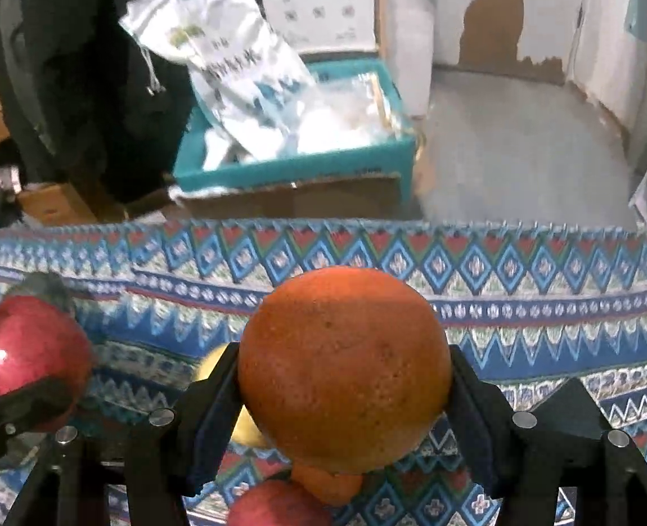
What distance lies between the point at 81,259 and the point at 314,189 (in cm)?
33.8

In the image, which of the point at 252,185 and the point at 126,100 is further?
the point at 126,100

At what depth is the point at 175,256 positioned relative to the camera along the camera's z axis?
0.327 metres

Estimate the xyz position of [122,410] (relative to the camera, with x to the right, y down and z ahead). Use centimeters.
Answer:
(-17.3, 12.5, 24.2)

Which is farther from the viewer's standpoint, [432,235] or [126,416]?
[432,235]

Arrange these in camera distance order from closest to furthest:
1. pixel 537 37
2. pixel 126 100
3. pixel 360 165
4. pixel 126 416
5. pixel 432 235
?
pixel 126 416 < pixel 432 235 < pixel 360 165 < pixel 126 100 < pixel 537 37

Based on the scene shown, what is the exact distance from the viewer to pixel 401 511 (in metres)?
0.203

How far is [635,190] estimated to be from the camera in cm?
82.3

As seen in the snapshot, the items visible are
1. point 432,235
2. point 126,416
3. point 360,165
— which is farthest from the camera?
point 360,165

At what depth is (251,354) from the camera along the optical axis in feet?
0.313

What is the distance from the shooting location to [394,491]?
0.700ft

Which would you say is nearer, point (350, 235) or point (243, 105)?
point (350, 235)

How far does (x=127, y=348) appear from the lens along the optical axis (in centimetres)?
27.4

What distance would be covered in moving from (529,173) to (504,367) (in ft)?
2.880

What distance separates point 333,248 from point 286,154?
0.237 metres

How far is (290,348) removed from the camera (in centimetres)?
8.8

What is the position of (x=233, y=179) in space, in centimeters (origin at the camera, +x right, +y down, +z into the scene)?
(-12.8, -11.7, 46.8)

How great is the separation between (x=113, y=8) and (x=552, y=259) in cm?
72.0

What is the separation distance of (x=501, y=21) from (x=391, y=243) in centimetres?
146.9

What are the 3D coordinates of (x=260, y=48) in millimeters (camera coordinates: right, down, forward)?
(-113, -364, 505)

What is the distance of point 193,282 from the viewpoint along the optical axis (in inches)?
12.52

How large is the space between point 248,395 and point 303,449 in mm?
22

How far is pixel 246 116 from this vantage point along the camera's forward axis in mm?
501
